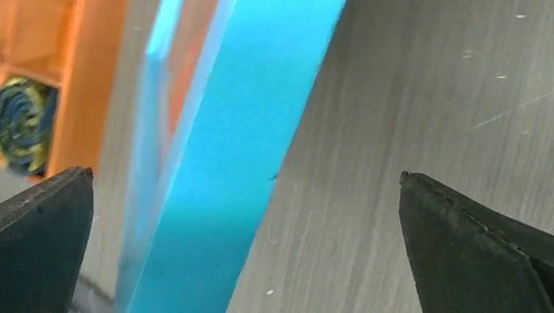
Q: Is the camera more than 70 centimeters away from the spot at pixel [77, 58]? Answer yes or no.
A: No
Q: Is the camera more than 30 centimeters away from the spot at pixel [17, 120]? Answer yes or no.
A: Yes
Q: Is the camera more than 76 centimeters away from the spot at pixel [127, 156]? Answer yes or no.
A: No
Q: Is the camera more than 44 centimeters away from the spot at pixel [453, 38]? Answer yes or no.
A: No
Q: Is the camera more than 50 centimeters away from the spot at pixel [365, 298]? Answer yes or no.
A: No
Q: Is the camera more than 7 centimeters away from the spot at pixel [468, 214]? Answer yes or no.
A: Yes
